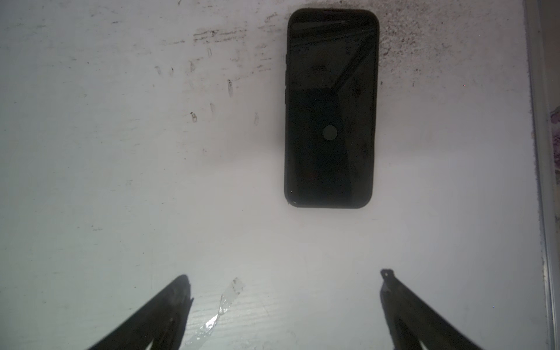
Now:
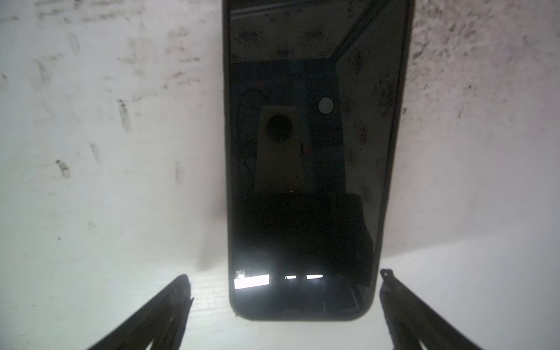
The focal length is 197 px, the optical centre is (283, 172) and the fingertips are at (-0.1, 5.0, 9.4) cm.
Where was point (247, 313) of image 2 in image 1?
[294, 201]
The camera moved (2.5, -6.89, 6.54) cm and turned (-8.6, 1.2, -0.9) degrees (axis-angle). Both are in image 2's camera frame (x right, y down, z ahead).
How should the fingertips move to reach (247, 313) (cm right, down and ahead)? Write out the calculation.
Match in image 1: (294, 201)
Lens distortion: small
Corrected for the turn = (294, 201) rotated by (8.6, -1.2, 0.9) degrees = (290, 171)
Parallax in y = 171 - 313 = -142 px
Pixels from centre = 171 - 172 = -1 px
Depth = (focal length · move down - pixels from centre · move ahead) / parallax = (197 · (-6.89) - (-1) · 6.54) / (-142) = (-1357.33 - (-6.54)) / (-142) = -1350.79 / (-142) = 9.5 cm
Right of the camera ≈ -1.8 cm
Down from the camera ≈ 6.4 cm
Offset = (right, down, depth) - fingertips = (-1.8, 6.4, 9.5) - (-0.1, 5.0, 9.4) = (-1.7, 1.4, 0.1) cm
Would the fingertips close on that exact spot? maybe
